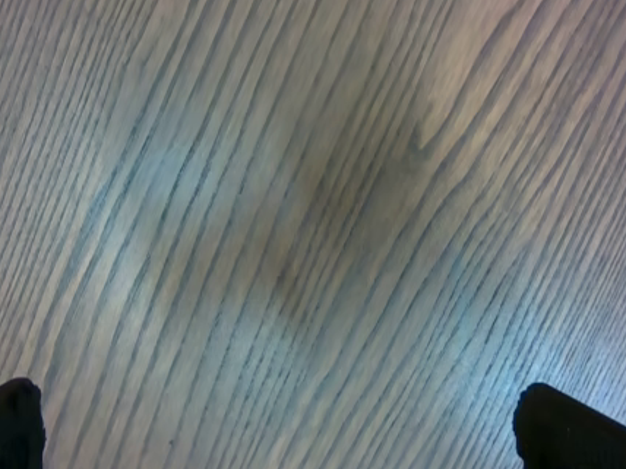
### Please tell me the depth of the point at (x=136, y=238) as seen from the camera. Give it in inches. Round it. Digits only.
8

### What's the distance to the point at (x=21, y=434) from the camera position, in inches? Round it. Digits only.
3

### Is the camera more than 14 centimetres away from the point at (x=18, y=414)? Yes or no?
No

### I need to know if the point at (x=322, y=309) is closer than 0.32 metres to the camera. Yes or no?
Yes

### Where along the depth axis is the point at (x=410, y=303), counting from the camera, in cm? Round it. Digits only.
22

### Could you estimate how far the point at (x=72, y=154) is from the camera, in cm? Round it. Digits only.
20

